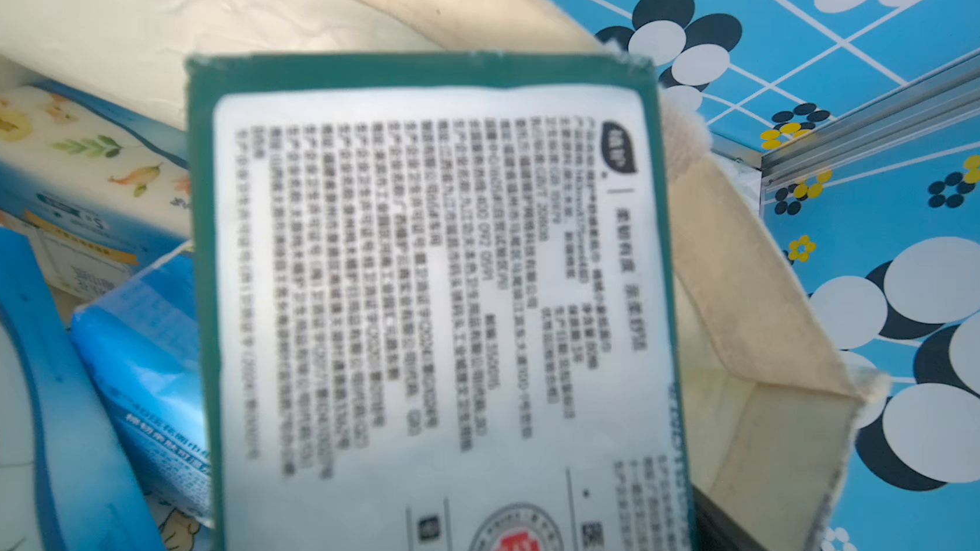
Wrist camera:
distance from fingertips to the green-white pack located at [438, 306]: 2.3 in
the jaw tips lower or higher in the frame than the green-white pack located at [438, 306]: lower
